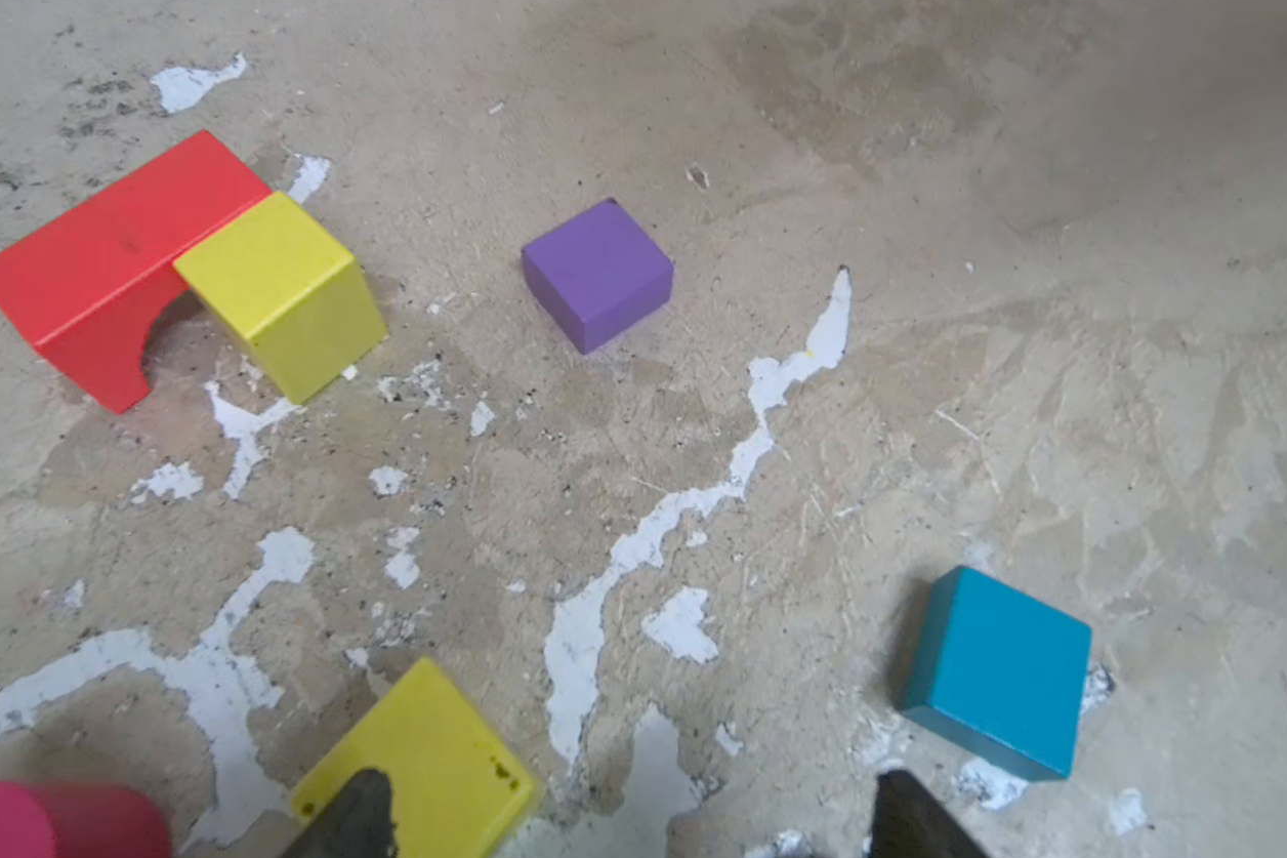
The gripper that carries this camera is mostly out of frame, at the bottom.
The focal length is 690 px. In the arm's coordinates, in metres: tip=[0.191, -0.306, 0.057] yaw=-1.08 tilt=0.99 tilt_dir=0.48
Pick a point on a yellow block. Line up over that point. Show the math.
Yellow block: at (467, 790)
Spot straight below the gripper: (620, 829)
Gap right in the picture ≈ -0.026 m
Gap up in the picture ≈ 0.005 m
Picture right, in the arm's axes = (cos(yaw), sin(yaw)) = (cos(-1.08), sin(-1.08)) = (0.471, -0.882)
Picture up, in the arm's axes = (-sin(yaw), cos(yaw)) = (0.882, 0.471)
Move = gap right × picture right + gap up × picture up = -0.026 × (0.471, -0.882) + 0.005 × (0.882, 0.471) = (-0.008, 0.025) m
Goal = tip + move = (0.191, -0.306) + (-0.008, 0.025) = (0.183, -0.281) m
Distance to move = √((-0.008)² + 0.025²) = 0.026 m
Already lined up (within 0.02 m)? 0.026 ≥ 0.02, so no
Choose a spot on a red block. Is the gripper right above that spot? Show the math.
Red block: at (85, 282)
Spot straight below the gripper: (620, 829)
Gap right in the picture ≈ -0.121 m
Gap up in the picture ≈ 0.101 m
Picture right, in the arm's axes = (cos(yaw), sin(yaw)) = (cos(-1.08), sin(-1.08)) = (0.471, -0.882)
Picture up, in the arm's axes = (-sin(yaw), cos(yaw)) = (0.882, 0.471)
Move = gap right × picture right + gap up × picture up = -0.121 × (0.471, -0.882) + 0.101 × (0.882, 0.471) = (0.032, 0.154) m
Goal = tip + move = (0.191, -0.306) + (0.032, 0.154) = (0.223, -0.152) m
Distance to move = √(0.032² + 0.154²) = 0.157 m
Lined up (within 0.02 m)? 0.157 ≥ 0.02, so no
